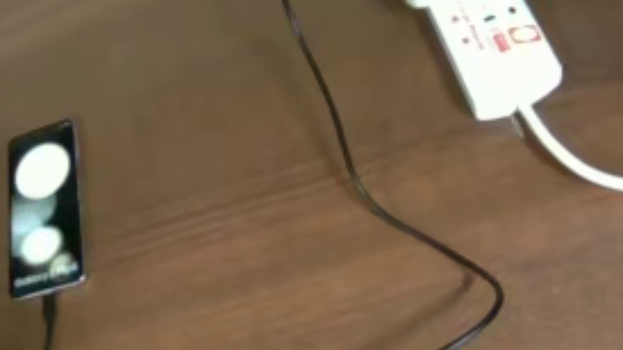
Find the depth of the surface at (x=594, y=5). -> 0.605 meters, roughly.
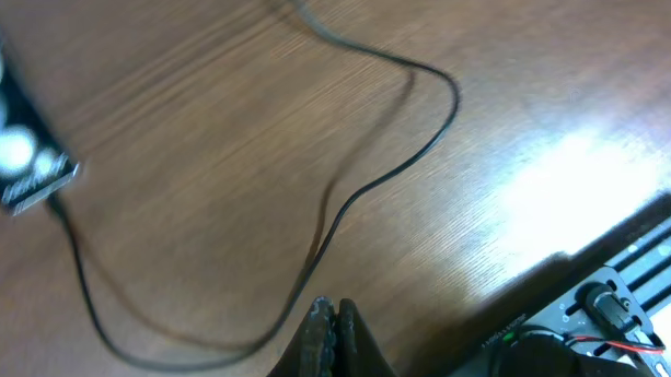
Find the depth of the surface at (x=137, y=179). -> 0.303 meters, roughly.
